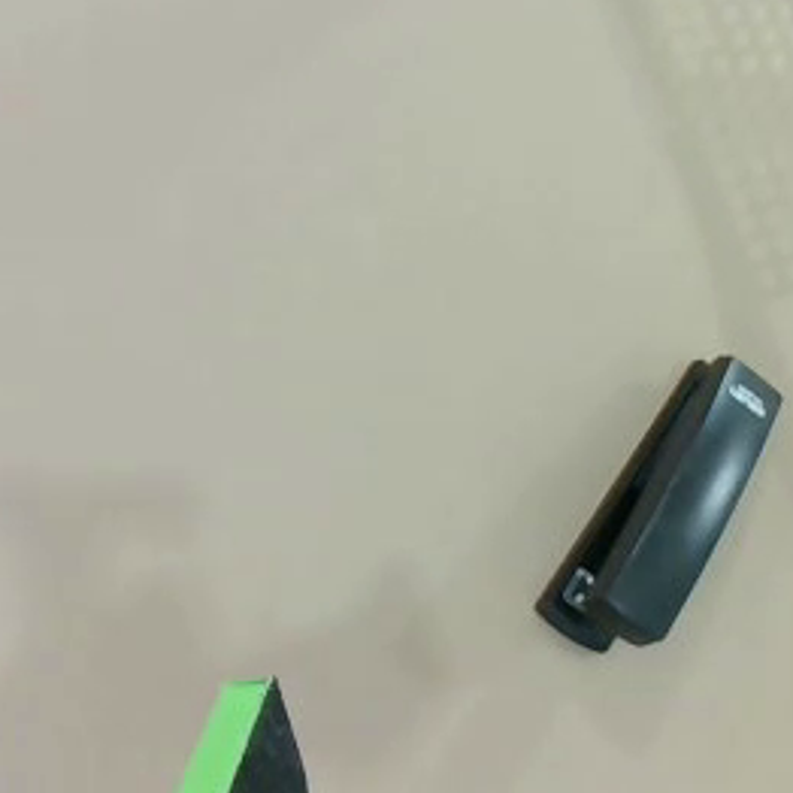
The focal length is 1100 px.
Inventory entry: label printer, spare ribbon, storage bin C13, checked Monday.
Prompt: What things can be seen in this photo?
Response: A black stapler on a pale, slightly shiny surface, a green and black pointed tip at the bottom edge, and a pale dotted pattern in the top right corner.

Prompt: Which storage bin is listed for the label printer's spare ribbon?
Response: C13

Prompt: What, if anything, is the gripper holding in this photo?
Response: Nothing visible

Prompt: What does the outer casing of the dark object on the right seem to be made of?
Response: It seems to be made of smooth black plastic.

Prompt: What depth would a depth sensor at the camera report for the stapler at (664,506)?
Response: 37.7 cm

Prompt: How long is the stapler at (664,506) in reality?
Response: 12.0 cm

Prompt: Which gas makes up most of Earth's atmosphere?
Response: Nitrogen

